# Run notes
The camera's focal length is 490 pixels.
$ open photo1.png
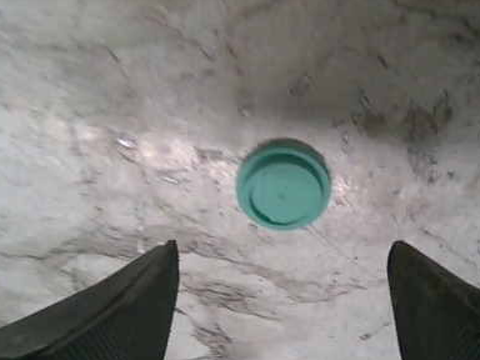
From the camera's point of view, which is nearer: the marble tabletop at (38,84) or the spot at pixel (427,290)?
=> the spot at pixel (427,290)
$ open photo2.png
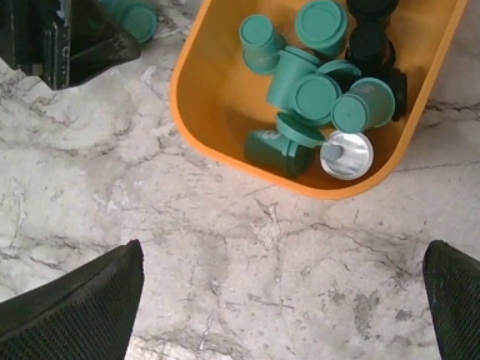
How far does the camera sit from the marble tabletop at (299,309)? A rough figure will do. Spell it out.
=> thirty-five centimetres
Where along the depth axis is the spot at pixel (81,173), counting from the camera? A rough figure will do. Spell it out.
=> forty-three centimetres
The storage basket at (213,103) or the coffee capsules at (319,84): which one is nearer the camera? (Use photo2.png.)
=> the coffee capsules
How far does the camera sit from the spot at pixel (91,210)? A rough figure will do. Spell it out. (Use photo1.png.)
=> twenty-one centimetres
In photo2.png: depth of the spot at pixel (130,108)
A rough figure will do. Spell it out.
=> forty-two centimetres
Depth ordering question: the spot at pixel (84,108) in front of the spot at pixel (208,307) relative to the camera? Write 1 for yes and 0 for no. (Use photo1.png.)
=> 1
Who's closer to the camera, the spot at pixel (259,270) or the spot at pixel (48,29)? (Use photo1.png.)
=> the spot at pixel (48,29)
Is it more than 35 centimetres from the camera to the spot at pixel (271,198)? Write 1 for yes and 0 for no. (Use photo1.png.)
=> 0
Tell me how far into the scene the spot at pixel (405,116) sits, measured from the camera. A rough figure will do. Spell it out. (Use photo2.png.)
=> thirty-four centimetres
